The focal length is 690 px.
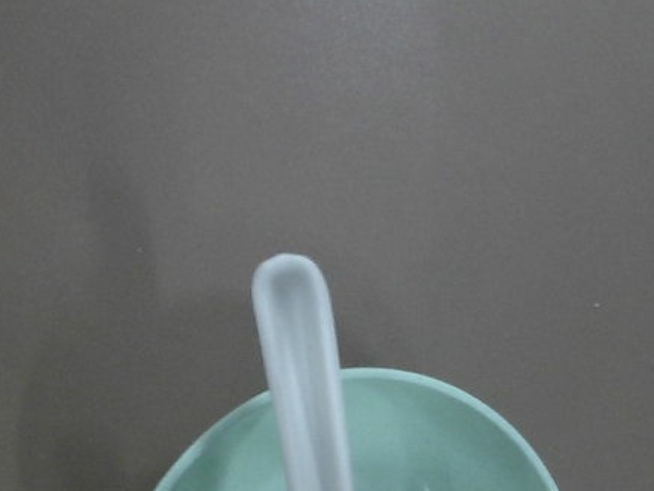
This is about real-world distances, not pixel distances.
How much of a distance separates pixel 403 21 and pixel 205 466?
0.181 metres

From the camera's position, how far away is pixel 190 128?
0.770 feet

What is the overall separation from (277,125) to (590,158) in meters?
0.134

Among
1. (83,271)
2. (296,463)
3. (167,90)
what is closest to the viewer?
(296,463)

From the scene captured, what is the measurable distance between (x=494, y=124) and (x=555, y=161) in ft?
0.100

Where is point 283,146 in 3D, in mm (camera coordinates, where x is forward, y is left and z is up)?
(245, 15, 35)

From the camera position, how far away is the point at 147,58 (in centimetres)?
23.4

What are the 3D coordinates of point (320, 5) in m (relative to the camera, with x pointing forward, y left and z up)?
(0.261, 0.003, 0.088)

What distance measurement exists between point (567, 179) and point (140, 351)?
18.1 cm

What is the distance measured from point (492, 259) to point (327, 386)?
0.310 ft

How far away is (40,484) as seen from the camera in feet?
0.649

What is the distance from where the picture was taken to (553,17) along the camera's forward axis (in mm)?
299

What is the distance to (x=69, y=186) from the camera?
0.712 feet

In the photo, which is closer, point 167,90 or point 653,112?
point 167,90

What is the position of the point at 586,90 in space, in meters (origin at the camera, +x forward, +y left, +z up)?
(0.298, -0.108, 0.064)

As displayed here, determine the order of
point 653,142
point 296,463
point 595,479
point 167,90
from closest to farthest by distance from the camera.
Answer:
point 296,463 < point 167,90 < point 595,479 < point 653,142

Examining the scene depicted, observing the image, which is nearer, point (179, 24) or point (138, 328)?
point (138, 328)

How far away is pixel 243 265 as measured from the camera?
0.232 meters

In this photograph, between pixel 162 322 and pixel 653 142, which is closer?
pixel 162 322

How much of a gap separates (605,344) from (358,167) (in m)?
0.123

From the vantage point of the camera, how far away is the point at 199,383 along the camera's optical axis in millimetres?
220

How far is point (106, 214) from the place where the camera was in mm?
219

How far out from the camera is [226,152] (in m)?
0.237
